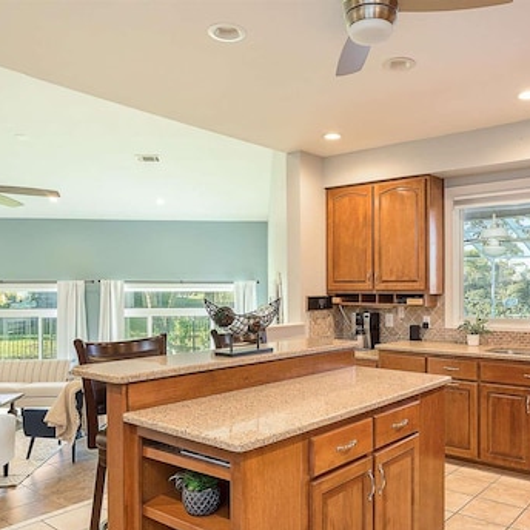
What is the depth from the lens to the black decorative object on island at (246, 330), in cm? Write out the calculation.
Edges: (204, 307), (280, 307)
Real size parallel to the image plane ≈ 35.6 cm
Size in pixels = 280 - 204 = 76 px
Focal length ≈ 540 px
Depth = focal length * real size / size in pixels = 540 * 35.6 / 76 = 252.9 cm
